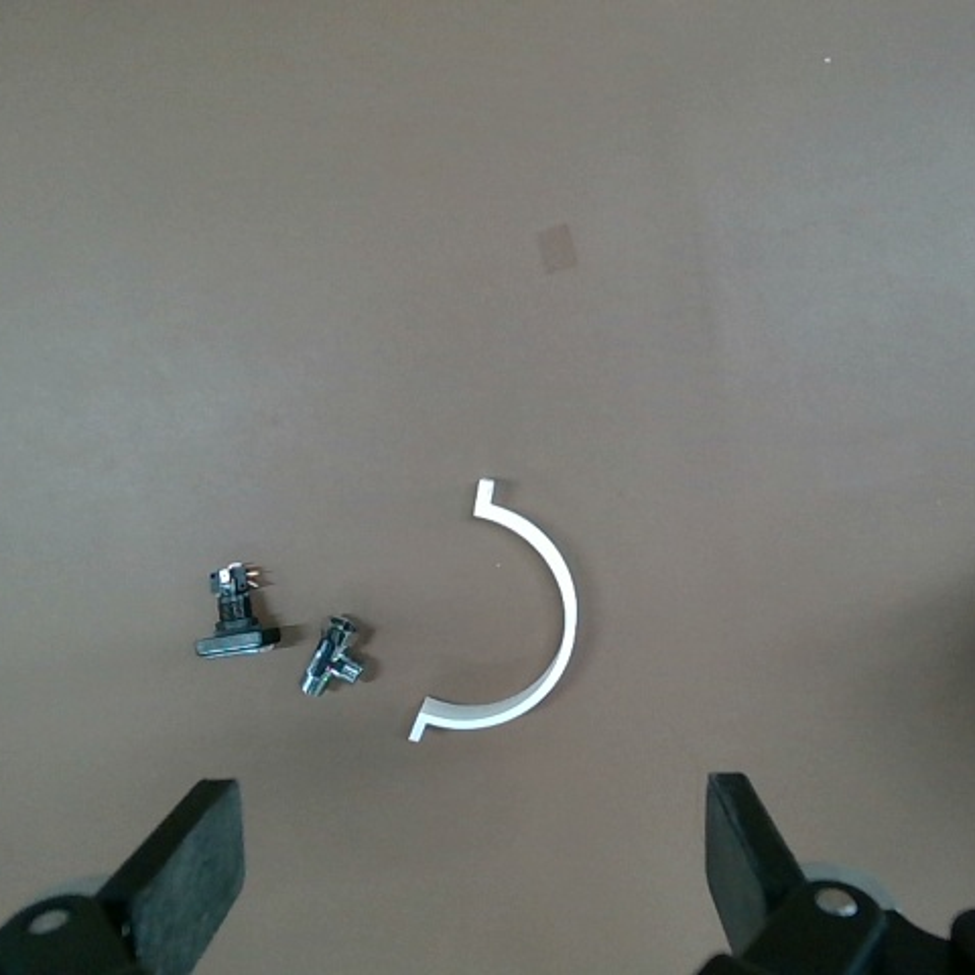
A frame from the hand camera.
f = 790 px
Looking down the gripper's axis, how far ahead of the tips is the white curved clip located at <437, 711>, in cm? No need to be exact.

40 cm

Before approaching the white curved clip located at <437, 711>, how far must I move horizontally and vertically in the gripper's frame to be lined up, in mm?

left by 56 mm, then down by 129 mm

